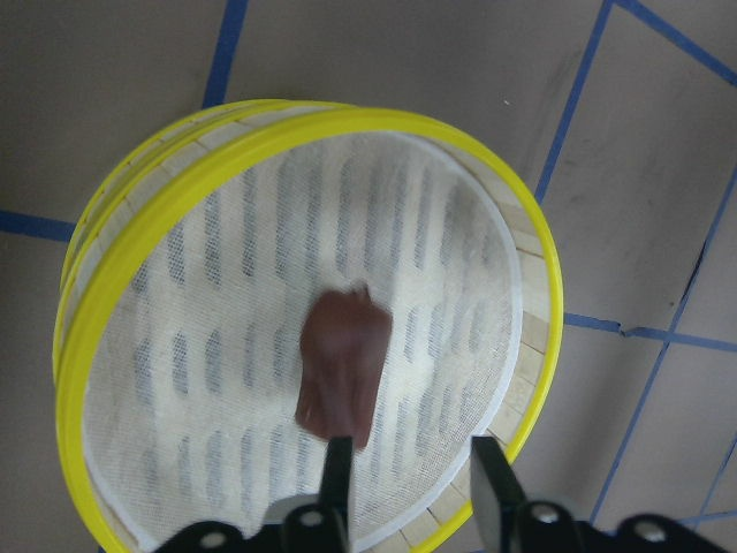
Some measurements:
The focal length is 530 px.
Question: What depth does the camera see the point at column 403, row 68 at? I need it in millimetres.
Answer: 317 millimetres

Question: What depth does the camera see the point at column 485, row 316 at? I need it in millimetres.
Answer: 286 millimetres

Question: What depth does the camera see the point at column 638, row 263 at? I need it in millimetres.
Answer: 476 millimetres

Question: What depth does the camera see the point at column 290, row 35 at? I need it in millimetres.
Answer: 282 millimetres

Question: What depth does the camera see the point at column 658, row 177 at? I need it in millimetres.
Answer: 454 millimetres

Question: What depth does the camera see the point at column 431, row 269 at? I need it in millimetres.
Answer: 263 millimetres

